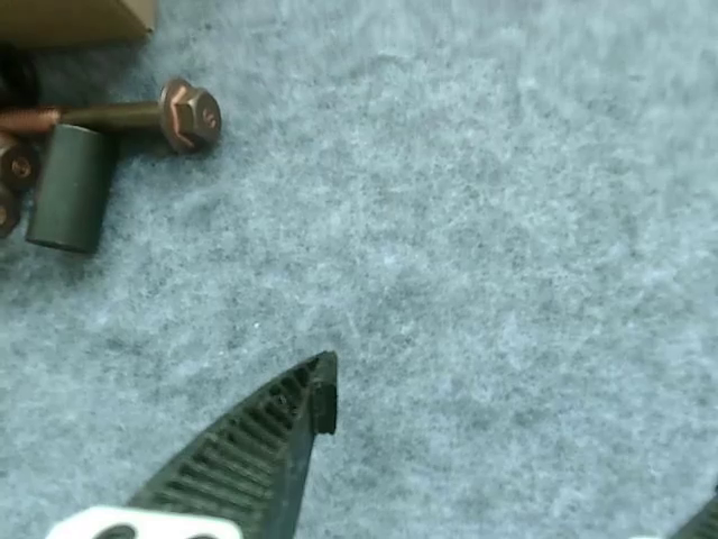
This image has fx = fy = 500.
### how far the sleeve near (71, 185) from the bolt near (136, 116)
2.6 cm

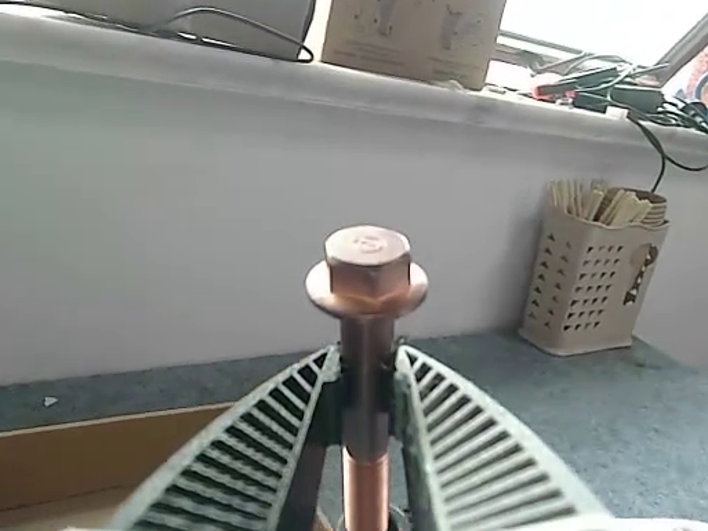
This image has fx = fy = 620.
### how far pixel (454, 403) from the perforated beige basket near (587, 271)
58.8 cm

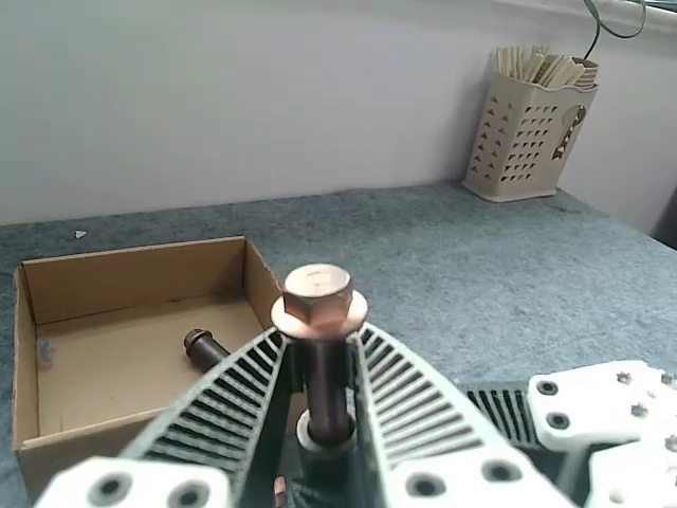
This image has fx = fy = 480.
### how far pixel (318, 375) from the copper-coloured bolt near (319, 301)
2.1 cm

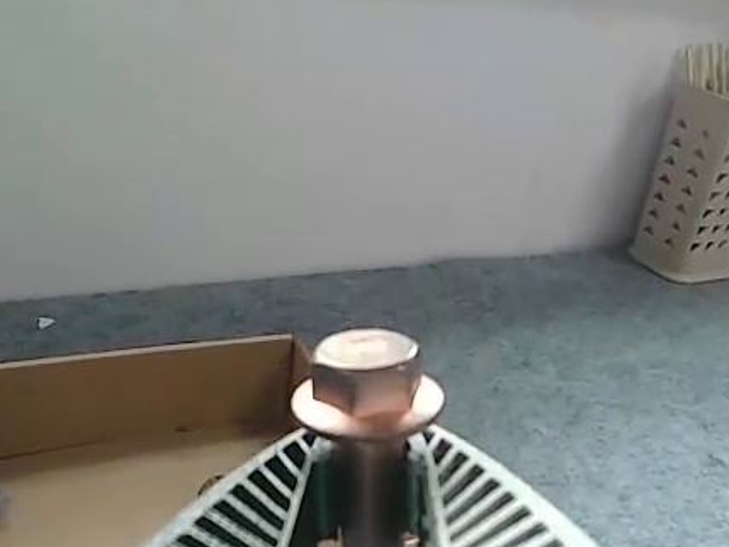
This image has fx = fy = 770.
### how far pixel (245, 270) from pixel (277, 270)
2.4 cm

